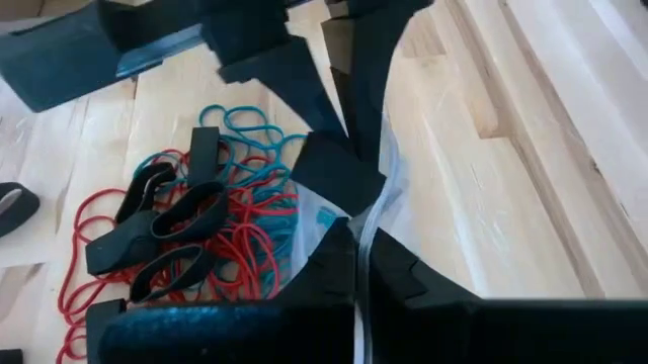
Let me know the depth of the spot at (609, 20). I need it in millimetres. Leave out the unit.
342
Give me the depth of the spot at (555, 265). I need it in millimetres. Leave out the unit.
236
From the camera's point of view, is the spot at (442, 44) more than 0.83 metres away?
no
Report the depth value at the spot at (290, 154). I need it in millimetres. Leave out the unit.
279
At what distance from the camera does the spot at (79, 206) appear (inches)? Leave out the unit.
10
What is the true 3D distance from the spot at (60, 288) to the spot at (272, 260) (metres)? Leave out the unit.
0.16
